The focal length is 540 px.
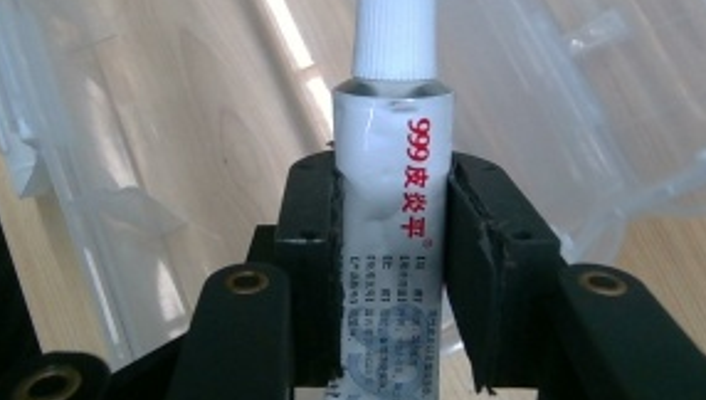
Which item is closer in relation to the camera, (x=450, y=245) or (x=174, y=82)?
(x=450, y=245)

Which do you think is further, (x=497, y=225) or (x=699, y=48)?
(x=699, y=48)

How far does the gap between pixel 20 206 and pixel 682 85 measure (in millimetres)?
382

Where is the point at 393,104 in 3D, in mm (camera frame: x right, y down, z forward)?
(7, -16, 87)

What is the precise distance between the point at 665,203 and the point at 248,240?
23.5 cm

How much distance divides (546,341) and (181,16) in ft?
0.956

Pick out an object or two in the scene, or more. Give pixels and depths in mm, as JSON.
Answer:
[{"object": "white tube", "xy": [391, 225], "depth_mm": 92}]

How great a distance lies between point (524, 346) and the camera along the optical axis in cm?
7.7

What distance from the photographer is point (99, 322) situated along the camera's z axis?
26.7 cm

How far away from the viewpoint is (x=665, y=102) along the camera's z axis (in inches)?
12.50

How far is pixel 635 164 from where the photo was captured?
12.16 inches

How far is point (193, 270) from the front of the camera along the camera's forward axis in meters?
0.280

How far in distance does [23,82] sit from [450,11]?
0.760 feet

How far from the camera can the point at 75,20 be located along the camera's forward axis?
0.983 ft

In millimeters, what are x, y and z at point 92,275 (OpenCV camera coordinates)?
(-133, 38, 275)

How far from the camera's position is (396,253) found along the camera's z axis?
93mm

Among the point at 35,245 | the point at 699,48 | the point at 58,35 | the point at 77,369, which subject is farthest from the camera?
the point at 699,48

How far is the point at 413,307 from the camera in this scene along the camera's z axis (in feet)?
0.313
